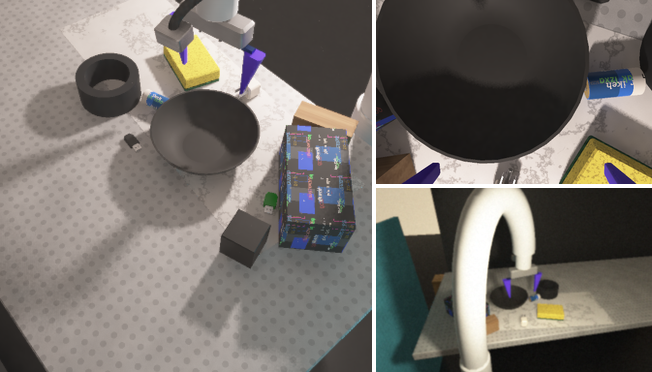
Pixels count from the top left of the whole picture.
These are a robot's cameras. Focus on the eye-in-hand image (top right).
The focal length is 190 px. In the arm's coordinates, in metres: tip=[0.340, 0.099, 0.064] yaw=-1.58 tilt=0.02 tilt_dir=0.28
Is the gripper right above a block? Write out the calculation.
Block: pixel (376, 178)
Spot straight below the gripper: (526, 133)
Error right in the picture ~ -0.132 m
Error up in the picture ~ -0.037 m
Picture right, in the arm's axes = (cos(yaw), sin(yaw)) = (cos(-1.58), sin(-1.58)) = (-0.009, -1.000)
Picture up, in the arm's axes = (-sin(yaw), cos(yaw)) = (1.000, -0.009)
Move = error right * picture right + error up * picture up = -0.132 * (-0.009, -1.000) + (-0.037) * (1.000, -0.009) = (-0.036, 0.132) m
Target = tip + move = (0.340, 0.099) + (-0.036, 0.132) = (0.304, 0.231) m
Distance to move = sqrt((-0.036)**2 + 0.132**2) = 0.137 m
Lined up (within 0.02 m)? 0.137 >= 0.02, so no
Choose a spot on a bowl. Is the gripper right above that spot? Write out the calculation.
Bowl: pixel (481, 53)
Spot straight below the gripper: (526, 133)
Error right in the picture ~ -0.046 m
Error up in the picture ~ 0.072 m
Picture right, in the arm's axes = (cos(yaw), sin(yaw)) = (cos(-1.58), sin(-1.58)) = (-0.009, -1.000)
Picture up, in the arm's axes = (-sin(yaw), cos(yaw)) = (1.000, -0.009)
Move = error right * picture right + error up * picture up = -0.046 * (-0.009, -1.000) + 0.072 * (1.000, -0.009) = (0.072, 0.045) m
Target = tip + move = (0.340, 0.099) + (0.072, 0.045) = (0.412, 0.144) m
Distance to move = sqrt(0.072**2 + 0.045**2) = 0.085 m
Lined up (within 0.02 m)? 0.085 >= 0.02, so no
